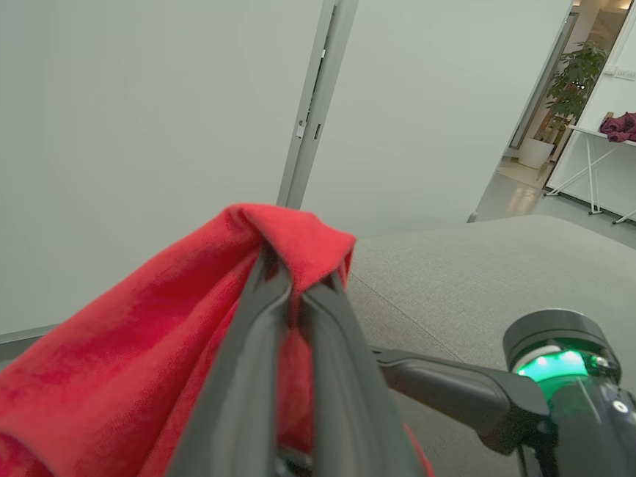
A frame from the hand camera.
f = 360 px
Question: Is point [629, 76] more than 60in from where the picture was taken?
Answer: Yep.

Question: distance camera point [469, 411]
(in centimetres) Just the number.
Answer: 13.8

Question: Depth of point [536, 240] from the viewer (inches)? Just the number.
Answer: 34.5

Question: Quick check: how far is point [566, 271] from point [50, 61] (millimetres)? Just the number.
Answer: 944

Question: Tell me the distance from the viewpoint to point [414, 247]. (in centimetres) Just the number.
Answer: 67.1

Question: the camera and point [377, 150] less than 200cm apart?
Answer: Yep.

